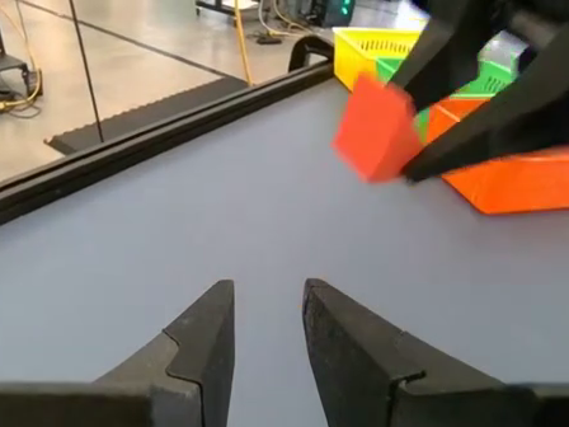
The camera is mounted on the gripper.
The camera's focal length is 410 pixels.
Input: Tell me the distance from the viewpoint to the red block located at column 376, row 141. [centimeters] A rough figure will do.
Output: 17 centimeters
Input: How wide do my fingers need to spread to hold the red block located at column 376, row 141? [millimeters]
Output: 37 millimeters
